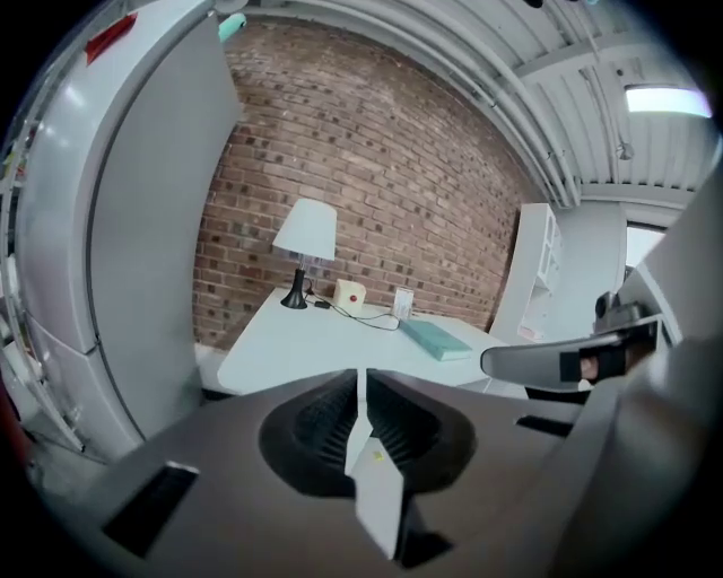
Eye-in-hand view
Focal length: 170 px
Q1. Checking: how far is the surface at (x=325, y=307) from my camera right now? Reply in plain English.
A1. Looks like 62.2 cm.

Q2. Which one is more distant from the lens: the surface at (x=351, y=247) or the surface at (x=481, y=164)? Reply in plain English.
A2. The surface at (x=481, y=164), it's more distant.

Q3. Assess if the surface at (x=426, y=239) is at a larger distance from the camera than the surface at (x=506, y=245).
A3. nope

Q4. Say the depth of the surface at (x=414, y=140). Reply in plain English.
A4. I'd say 75.4 cm.

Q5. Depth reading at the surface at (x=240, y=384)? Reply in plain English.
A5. About 19.6 cm from the camera.

